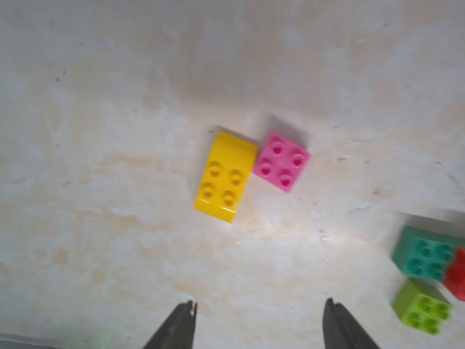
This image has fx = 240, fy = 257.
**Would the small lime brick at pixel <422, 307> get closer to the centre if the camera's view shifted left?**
no

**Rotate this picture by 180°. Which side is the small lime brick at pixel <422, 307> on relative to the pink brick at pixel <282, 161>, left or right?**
left

